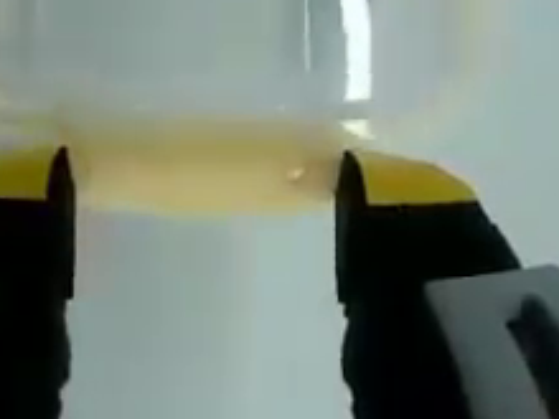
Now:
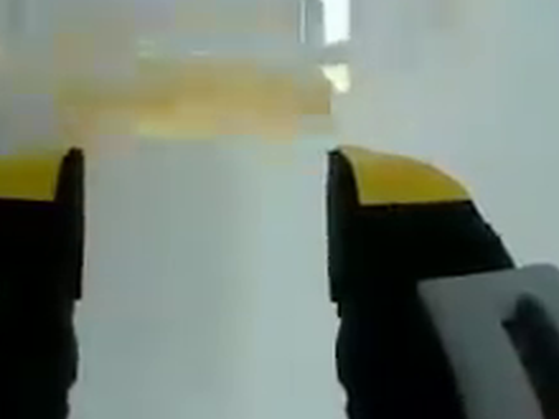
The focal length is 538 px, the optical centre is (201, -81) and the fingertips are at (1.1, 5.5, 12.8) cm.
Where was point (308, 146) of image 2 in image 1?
[315, 176]
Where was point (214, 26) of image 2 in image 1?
[225, 57]
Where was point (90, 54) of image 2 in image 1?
[101, 87]
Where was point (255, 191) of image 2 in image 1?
[261, 217]
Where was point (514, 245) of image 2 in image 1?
[518, 247]
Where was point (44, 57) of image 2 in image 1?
[55, 86]
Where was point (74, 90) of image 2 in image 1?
[85, 117]
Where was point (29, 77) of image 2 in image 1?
[39, 104]
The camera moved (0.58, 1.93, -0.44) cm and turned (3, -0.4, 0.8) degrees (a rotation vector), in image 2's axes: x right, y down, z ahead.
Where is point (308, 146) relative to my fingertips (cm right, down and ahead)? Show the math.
In image 1: (315, 176)
Lens distortion: too large to triangulate
Estimated depth ≈ 17.8 cm
Right of the camera ≈ 3.8 cm
Down from the camera ≈ 8.1 cm
Offset = (right, down, depth) − fingertips = (3.8, 8.1, 17.8) − (1.1, 5.5, 12.8) = (2.7, 2.6, 5.0) cm
Between the fingers? no
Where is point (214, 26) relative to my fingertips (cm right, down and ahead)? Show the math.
In image 1: (225, 57)
Lens distortion: small
Without the rotation = (225, 57) rotated by (-3, 0.4, -0.8) degrees = (231, 87)
Disparity in y = 87 − 26 = 61 px
Pixels from centre = 87 − (-81) = 168 px
Depth = (focal length × move down − pixels from centre × move ahead) / disparity = (538 × 1.93 − 168 × (-0.44)) / 61 = (1038.34 − (-73.92)) / 61 = 1112.26 / 61 = 18.2 cm
Right of the camera = (x − centre x) × depth / focal length = (214 − 201) × 18.2 / 538 = 0.4 cm
Down from the camera = (y − centre y) × depth / focal length = (26 − (-81)) × 18.2 / 538 = 3.6 cm
Offset = (right, down, depth) − fingertips = (0.4, 3.6, 18.2) − (1.1, 5.5, 12.8) = (-0.7, -1.9, 5.4) cm
Between the fingers? no
